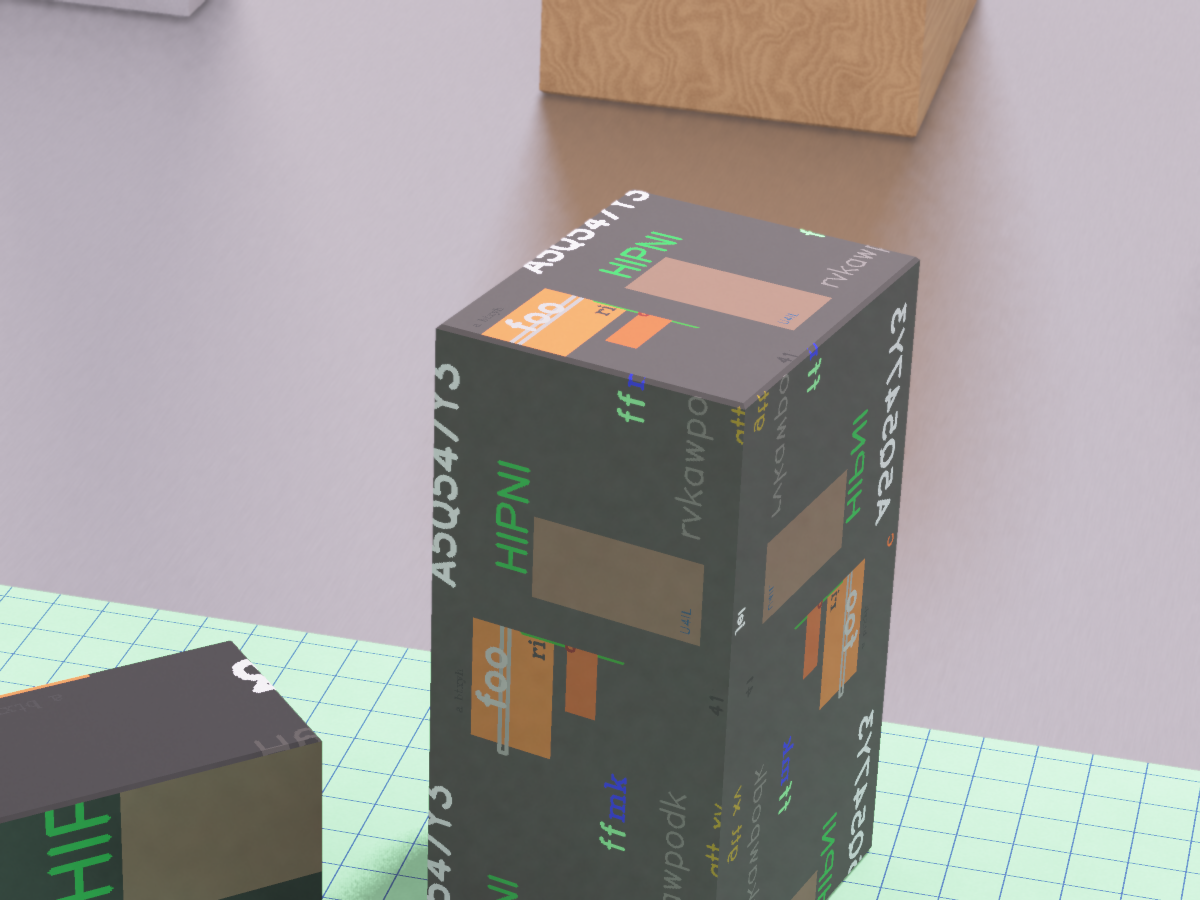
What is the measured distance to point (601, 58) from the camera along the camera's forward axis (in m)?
3.523

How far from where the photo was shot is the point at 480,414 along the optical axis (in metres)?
0.659

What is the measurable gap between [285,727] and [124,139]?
108.29 inches

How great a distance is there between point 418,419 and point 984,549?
48.8 centimetres

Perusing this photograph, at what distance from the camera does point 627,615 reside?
66.1 cm

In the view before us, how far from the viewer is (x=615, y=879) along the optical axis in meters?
0.688

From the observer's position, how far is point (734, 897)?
68.7 centimetres

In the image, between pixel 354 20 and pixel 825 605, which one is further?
pixel 354 20

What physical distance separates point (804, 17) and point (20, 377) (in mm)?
934

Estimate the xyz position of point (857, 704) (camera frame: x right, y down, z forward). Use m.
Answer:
(0.053, 0.052, 0.724)

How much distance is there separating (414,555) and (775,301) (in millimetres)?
2021

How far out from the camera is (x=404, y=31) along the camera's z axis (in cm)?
370.4

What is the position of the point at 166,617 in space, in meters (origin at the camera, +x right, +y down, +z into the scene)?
(-0.103, 0.040, 0.834)

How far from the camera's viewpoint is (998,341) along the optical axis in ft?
10.050

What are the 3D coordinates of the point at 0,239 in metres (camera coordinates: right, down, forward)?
(-0.544, -0.191, 3.185)

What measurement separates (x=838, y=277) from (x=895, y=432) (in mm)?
40

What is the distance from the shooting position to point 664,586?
0.654 meters

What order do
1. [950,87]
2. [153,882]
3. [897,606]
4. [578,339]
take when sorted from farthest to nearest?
1. [950,87]
2. [897,606]
3. [153,882]
4. [578,339]

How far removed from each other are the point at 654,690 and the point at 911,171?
2773 mm

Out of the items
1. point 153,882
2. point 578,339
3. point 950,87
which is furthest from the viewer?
point 950,87

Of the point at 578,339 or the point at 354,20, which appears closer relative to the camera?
the point at 578,339

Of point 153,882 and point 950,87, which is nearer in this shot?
point 153,882

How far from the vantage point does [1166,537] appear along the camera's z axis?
274.9 cm
